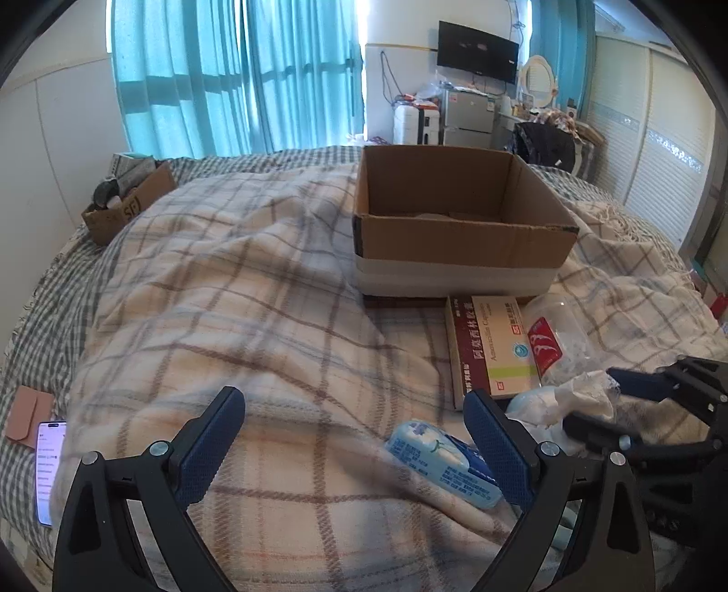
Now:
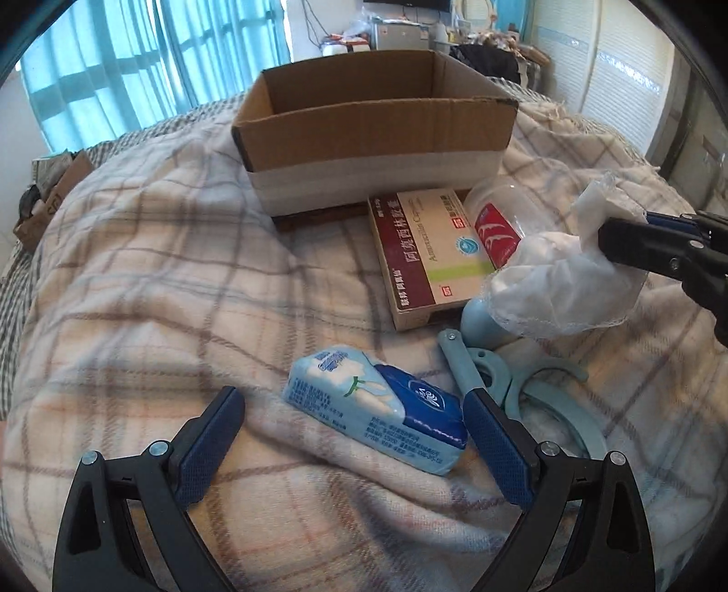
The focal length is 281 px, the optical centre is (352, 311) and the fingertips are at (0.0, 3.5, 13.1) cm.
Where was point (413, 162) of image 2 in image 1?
[489, 273]
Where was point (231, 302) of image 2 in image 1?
[335, 367]
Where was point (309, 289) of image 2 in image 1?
[393, 366]
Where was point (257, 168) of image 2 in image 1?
[366, 255]
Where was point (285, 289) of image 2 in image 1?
[372, 363]
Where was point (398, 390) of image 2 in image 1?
[463, 450]
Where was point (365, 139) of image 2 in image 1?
[457, 250]
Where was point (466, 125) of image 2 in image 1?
[537, 248]
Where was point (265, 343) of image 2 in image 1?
[361, 407]
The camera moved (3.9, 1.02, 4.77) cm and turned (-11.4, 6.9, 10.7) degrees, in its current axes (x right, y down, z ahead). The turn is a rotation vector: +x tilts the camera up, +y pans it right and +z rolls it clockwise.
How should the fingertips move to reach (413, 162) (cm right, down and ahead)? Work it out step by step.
Same point in image 1: (489, 273)
Lens distortion: too large to triangulate
Depth by eye ≈ 18.6 cm
Right of the camera ≈ 4.5 cm
Down from the camera ≈ -11.2 cm
Offset = (right, down, depth) − fingertips = (4.5, -11.2, 18.6) − (0.0, 3.5, 13.1) = (4.5, -14.7, 5.5) cm
Would closing now pinch that exact spot? no
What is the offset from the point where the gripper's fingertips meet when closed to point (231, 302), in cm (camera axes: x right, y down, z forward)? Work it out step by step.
Same point in image 1: (335, 367)
Lens distortion: too large to triangulate
Depth by eye ≈ 15.7 cm
Right of the camera ≈ -7.3 cm
Down from the camera ≈ -0.6 cm
Offset = (right, down, depth) − fingertips = (-7.3, -0.6, 15.7) − (0.0, 3.5, 13.1) = (-7.3, -4.1, 2.6) cm
Would closing now pinch that exact spot? no
